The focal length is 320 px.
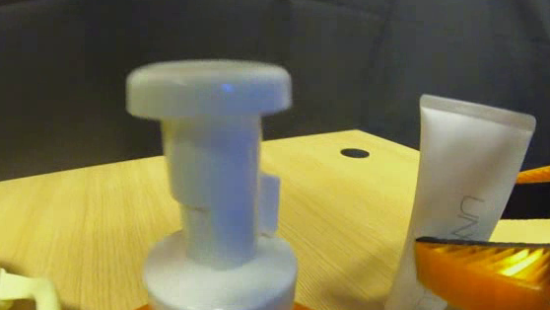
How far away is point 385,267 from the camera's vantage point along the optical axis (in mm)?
268

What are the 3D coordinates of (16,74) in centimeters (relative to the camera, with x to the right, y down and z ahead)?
(-37.5, -14.9, 33.9)

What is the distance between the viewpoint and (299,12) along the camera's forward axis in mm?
528

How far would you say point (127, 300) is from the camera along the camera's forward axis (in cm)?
21.3

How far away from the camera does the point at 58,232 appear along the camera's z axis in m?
0.286

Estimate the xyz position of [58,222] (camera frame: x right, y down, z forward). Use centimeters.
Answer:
(-25.7, 9.0, 30.5)

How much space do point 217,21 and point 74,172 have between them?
14.42 inches

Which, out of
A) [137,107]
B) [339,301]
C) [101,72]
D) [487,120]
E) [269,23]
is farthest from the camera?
[269,23]

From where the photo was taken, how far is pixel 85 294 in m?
0.209

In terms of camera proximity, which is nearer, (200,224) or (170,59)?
(200,224)

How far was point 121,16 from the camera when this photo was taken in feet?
1.282

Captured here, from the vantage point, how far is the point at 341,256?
0.281 metres

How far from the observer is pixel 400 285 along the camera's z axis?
179mm

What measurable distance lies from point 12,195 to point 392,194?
1.830 ft

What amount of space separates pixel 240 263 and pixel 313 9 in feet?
1.910

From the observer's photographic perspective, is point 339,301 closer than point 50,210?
Yes

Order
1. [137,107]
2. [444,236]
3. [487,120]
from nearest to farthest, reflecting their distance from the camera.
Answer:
[137,107] < [487,120] < [444,236]

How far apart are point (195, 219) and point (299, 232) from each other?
25.7 cm

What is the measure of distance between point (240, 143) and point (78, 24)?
45.7 centimetres

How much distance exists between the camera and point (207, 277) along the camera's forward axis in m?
0.077

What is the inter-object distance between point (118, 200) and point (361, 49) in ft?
1.879

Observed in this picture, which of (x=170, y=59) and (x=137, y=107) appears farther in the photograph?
(x=170, y=59)

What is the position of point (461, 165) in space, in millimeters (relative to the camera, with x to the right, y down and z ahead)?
(92, 4, 135)
